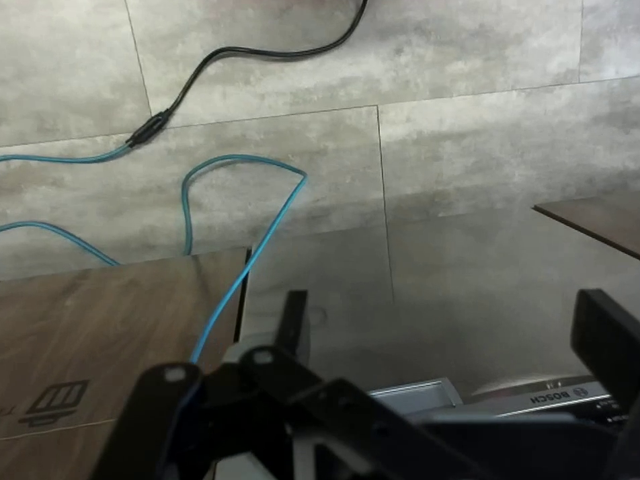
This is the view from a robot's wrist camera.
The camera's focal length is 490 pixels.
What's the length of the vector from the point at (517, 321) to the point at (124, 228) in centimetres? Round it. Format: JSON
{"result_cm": 81}
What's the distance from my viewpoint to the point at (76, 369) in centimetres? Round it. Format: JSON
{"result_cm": 63}
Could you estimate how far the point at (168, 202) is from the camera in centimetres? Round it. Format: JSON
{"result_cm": 104}
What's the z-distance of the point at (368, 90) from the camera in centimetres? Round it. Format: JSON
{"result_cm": 100}
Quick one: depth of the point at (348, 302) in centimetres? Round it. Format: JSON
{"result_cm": 68}
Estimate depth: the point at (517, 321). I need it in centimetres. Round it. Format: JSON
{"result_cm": 57}
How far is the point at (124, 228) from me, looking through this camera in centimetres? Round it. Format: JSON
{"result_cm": 105}
